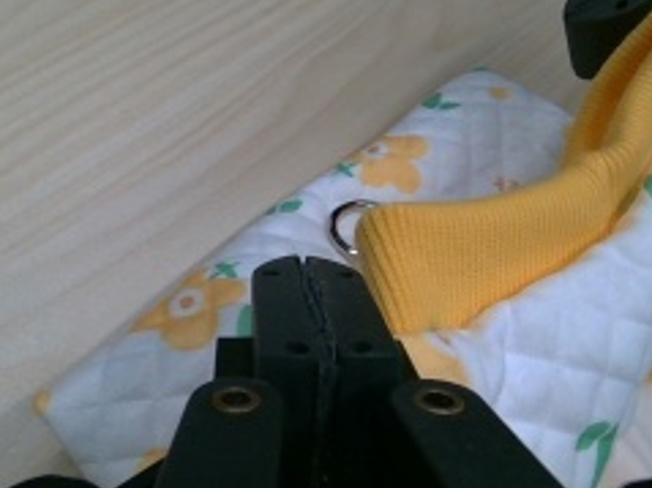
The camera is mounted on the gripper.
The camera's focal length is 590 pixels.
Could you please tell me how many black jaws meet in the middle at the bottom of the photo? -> There are two black jaws.
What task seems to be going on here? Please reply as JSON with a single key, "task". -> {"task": "manipulating a quilted floral fabric item with yellow ribbed trim"}
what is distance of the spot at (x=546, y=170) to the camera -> about 20 cm
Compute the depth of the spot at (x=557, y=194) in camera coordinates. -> about 13 cm
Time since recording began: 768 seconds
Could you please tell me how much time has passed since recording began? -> 768 seconds
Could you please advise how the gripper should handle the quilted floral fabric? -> Gently, pinching an edge or fold
